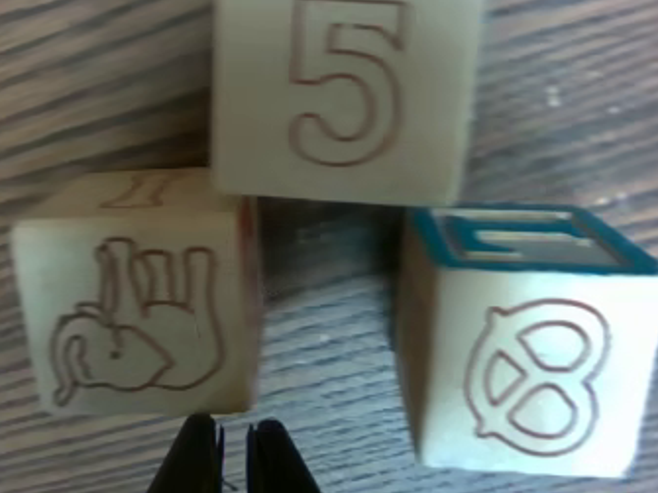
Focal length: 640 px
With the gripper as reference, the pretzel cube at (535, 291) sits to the right.
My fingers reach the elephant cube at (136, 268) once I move 15 mm to the left, 30 mm up and 1 mm forward.
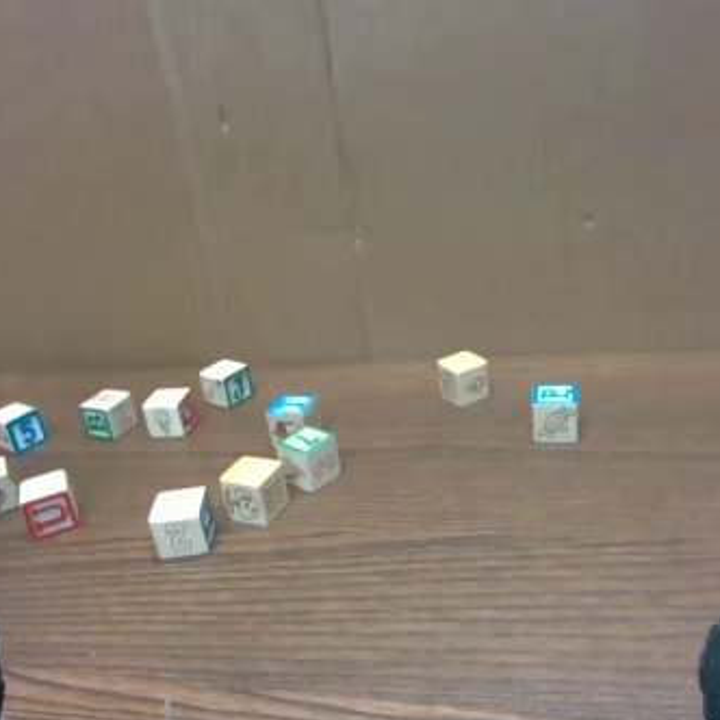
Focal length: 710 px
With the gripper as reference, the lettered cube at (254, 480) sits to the left.
